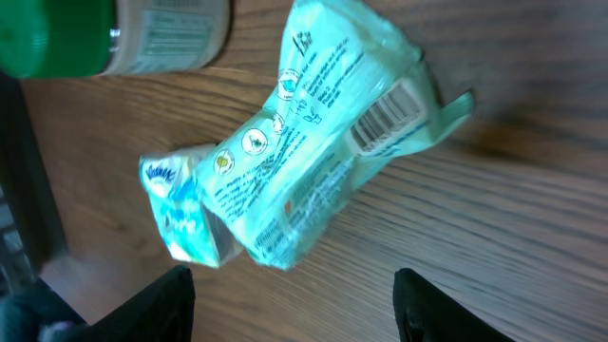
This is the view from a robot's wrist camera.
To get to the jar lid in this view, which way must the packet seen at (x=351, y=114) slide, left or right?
left
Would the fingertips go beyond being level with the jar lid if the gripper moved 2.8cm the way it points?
No.
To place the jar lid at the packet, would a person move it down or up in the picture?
down
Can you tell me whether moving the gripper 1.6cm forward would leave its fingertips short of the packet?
Yes.
